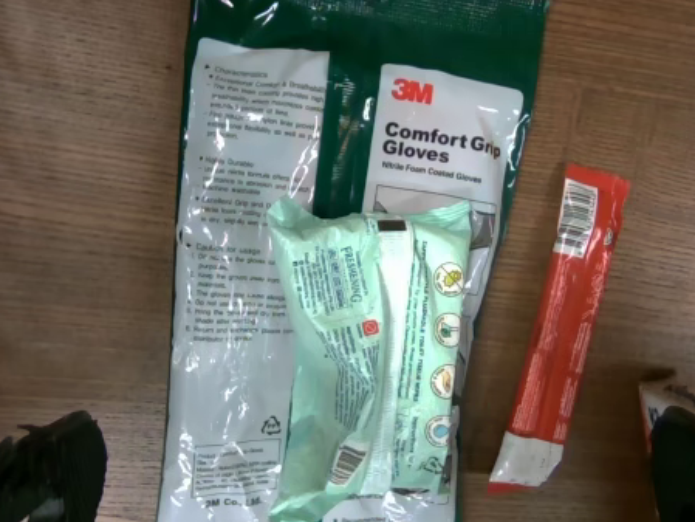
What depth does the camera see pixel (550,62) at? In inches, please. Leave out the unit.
8.3
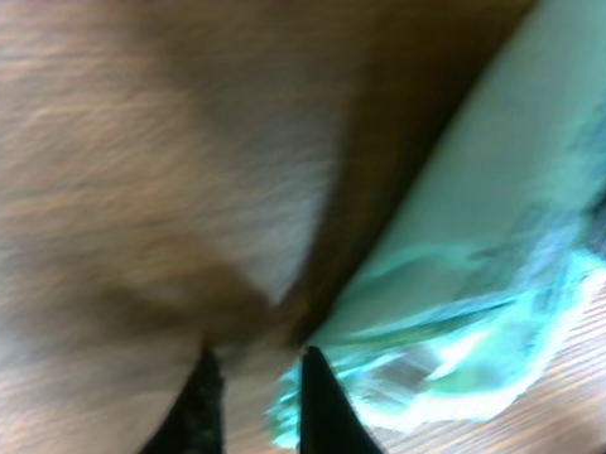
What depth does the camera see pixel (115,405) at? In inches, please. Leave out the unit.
3.5
